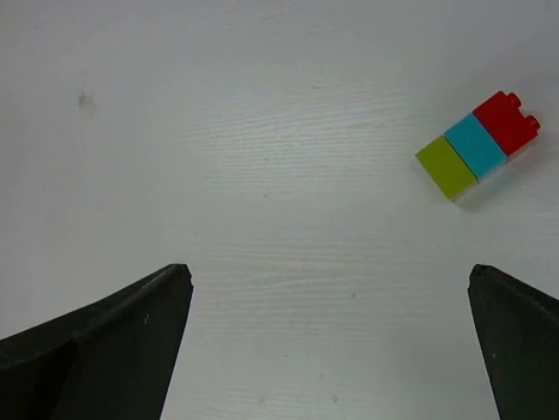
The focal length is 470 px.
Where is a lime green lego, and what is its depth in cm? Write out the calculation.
Position in the image: (442, 162)
Opposite edges: (428, 144), (463, 190)
Apparent size = √((463 − 428)² + (190 − 144)²) = 58 px
True size ≈ 3.2 cm
Distance = focal length × true size / apparent size = 470 × 3.2 / 58 = 25.9 cm
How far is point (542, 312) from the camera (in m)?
0.10
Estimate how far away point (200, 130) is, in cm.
34.7
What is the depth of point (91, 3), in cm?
38.7
